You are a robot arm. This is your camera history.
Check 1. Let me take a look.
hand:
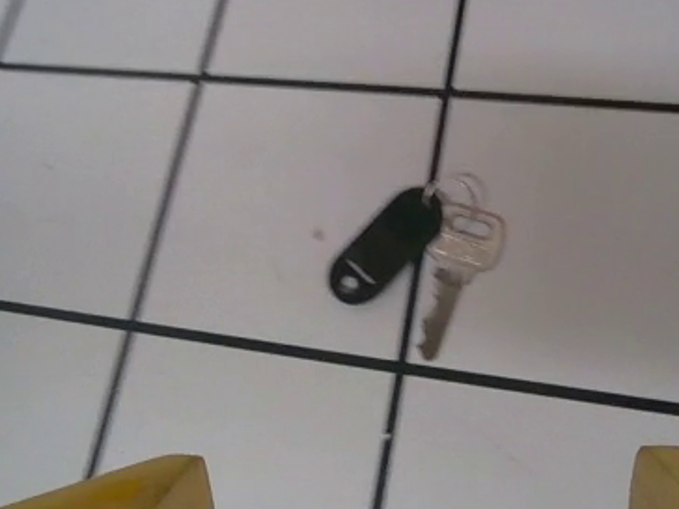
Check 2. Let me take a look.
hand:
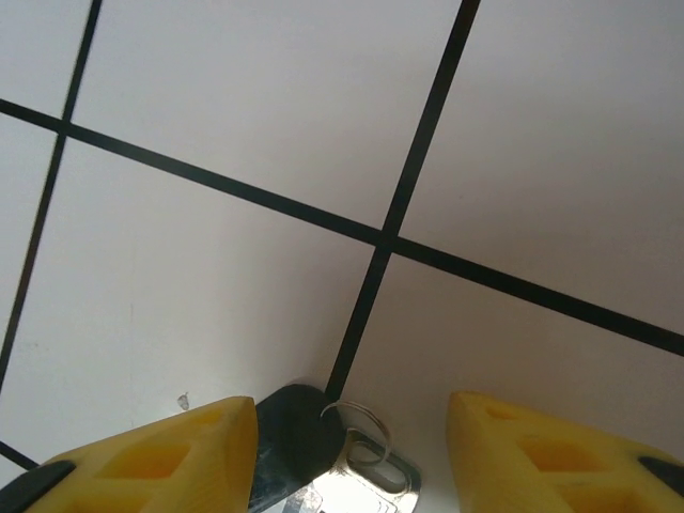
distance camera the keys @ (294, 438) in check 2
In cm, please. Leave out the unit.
10.0

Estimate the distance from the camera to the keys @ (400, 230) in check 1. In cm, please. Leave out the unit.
25.1

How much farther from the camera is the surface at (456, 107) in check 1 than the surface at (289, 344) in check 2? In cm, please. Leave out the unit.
15.8

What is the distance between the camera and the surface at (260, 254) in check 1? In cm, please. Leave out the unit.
26.6

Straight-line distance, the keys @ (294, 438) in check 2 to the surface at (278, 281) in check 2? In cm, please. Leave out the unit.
3.8

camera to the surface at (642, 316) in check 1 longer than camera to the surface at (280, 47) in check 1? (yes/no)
no

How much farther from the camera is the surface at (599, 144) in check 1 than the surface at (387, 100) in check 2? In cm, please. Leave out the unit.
14.7

